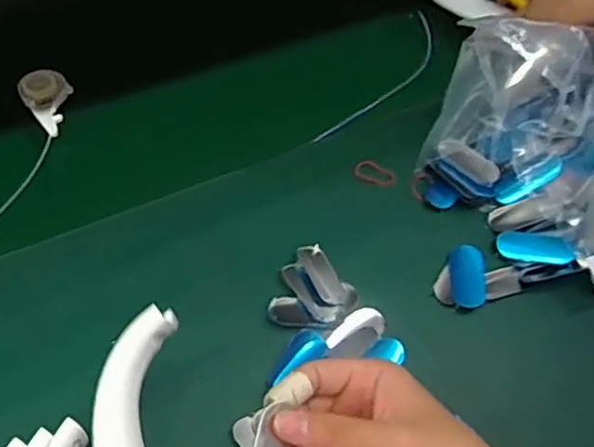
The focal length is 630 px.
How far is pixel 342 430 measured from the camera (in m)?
0.306

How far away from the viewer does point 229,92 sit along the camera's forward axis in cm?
76.9

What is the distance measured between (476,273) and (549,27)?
0.195 metres

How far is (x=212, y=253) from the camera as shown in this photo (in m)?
0.583

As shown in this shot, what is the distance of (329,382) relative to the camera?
0.333 meters

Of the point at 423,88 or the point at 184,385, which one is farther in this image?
the point at 423,88

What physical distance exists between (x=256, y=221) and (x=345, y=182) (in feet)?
0.282

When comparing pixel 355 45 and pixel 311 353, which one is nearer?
pixel 311 353

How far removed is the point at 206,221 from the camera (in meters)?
0.580

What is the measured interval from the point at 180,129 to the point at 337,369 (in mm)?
496

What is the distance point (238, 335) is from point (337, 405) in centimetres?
25.4

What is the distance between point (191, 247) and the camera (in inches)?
22.77

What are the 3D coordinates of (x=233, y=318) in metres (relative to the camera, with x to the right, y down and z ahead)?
(-0.062, 0.089, 0.586)

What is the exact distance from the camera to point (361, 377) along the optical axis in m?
0.336

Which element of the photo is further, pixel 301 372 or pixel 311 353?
pixel 311 353

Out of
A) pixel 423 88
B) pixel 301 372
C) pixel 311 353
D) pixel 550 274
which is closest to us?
pixel 301 372

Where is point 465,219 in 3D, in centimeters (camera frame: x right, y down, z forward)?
(14.1, -0.2, 57.8)

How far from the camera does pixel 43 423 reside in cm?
36.8

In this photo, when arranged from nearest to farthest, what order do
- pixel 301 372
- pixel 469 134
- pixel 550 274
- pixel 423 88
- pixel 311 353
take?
pixel 301 372, pixel 311 353, pixel 550 274, pixel 469 134, pixel 423 88

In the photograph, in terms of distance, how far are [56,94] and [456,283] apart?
1.293ft

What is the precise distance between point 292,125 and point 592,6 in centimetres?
30.2

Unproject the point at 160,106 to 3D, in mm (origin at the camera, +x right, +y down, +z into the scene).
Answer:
(-171, -144, 770)

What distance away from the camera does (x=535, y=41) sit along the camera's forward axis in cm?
53.6
